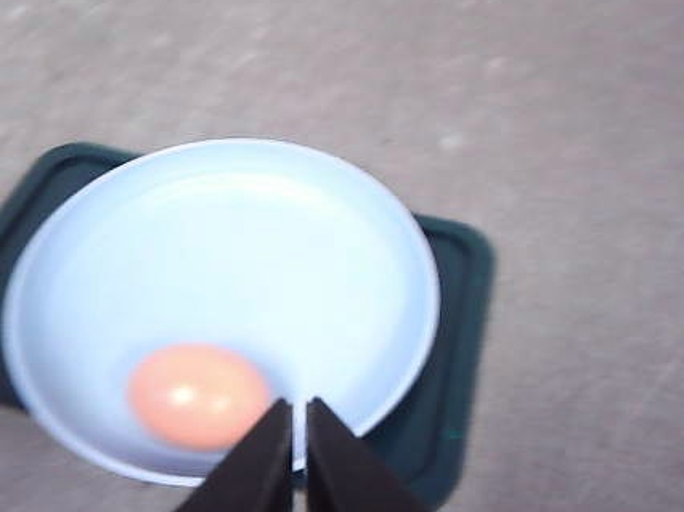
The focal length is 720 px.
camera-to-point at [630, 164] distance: 44.8 cm.
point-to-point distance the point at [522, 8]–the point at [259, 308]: 32.9 cm.
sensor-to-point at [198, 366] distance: 29.7 cm.
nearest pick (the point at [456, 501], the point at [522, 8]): The point at [456, 501].
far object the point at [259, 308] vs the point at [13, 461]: The point at [259, 308].
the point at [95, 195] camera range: 37.4 cm.
